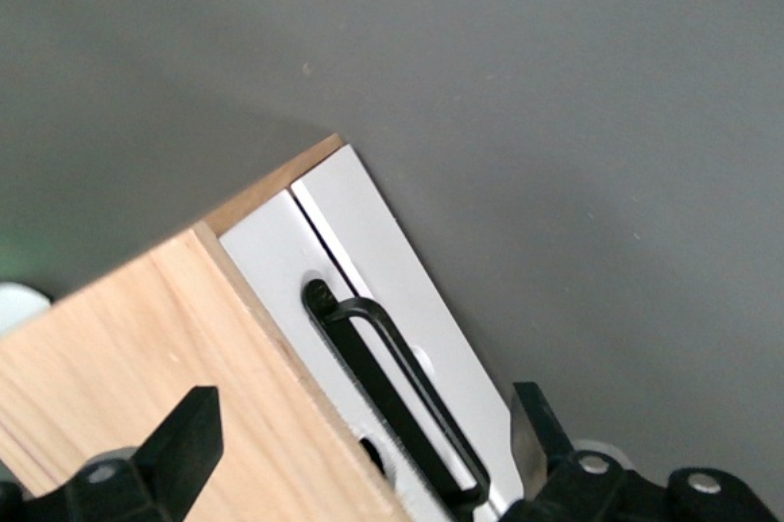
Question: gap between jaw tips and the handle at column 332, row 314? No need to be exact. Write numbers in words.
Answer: fifteen centimetres

